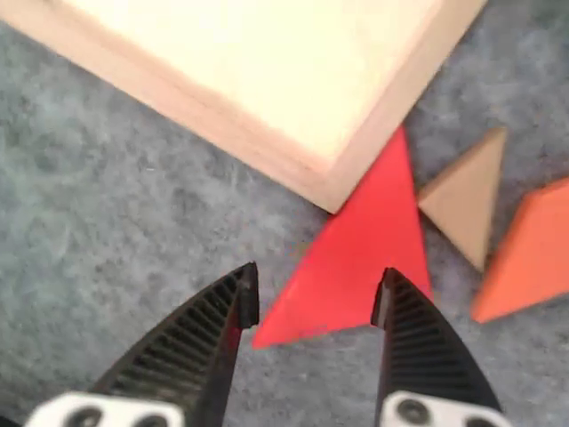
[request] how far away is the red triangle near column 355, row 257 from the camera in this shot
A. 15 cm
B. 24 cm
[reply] A. 15 cm
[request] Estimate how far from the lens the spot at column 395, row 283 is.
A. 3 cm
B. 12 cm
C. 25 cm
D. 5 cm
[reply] B. 12 cm
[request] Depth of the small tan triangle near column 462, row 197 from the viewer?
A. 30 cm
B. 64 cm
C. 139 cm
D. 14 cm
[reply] D. 14 cm
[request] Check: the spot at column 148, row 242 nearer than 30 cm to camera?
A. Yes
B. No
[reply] A. Yes
